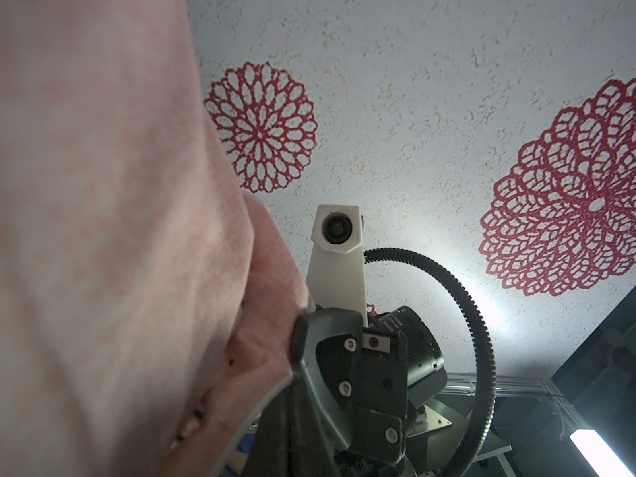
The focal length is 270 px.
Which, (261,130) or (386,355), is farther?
(261,130)

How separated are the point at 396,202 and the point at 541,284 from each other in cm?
36.3

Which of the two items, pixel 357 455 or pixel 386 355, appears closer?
pixel 357 455

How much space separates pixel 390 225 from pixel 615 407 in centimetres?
197.7

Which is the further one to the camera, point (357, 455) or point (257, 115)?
point (257, 115)

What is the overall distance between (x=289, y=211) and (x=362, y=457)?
35.7 cm

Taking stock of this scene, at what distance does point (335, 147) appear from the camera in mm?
415

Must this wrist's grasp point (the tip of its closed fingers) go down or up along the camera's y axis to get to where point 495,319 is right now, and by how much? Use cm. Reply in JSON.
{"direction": "down", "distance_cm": 11.1}

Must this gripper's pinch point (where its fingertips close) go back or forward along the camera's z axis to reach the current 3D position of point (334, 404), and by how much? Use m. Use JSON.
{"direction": "forward", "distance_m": 0.031}

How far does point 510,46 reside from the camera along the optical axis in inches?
15.05

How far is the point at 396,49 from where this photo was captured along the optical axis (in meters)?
0.368

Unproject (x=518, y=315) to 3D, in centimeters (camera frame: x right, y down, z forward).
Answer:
(42.3, 15.2, 59.5)

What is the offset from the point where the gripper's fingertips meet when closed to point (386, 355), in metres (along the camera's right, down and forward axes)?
(0.047, 0.017, 0.069)

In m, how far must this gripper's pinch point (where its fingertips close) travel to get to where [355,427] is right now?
0.063

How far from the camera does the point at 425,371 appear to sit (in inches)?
8.57

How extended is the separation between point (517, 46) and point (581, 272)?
43.4cm

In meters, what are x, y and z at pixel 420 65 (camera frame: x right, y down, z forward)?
(0.141, -0.226, 0.380)

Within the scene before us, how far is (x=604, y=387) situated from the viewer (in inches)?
62.37

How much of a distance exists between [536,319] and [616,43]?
46.8 cm

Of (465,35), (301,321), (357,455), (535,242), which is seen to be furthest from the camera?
(535,242)

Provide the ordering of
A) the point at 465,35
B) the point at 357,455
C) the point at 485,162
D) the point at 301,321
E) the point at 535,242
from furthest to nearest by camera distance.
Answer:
the point at 535,242 → the point at 485,162 → the point at 465,35 → the point at 357,455 → the point at 301,321

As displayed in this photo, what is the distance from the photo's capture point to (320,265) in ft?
0.629

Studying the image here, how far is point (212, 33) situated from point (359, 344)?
387mm

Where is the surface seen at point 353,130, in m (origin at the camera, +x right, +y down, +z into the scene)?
(0.051, -0.154, 0.407)

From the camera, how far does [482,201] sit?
0.479 m

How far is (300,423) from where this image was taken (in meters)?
0.070

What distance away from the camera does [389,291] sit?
54.2 cm
